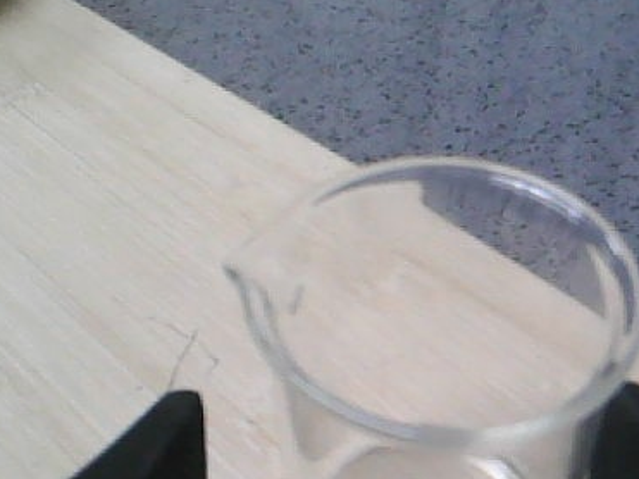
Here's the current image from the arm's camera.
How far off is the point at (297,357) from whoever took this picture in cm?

Somewhere near 17.0 centimetres.

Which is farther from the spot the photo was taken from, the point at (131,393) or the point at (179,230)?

The point at (179,230), it's more distant.

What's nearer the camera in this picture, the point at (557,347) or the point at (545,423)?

The point at (545,423).

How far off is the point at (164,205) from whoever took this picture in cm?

Depth: 21.3 centimetres.

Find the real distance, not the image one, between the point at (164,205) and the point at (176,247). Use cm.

The distance is about 1.7 centimetres.

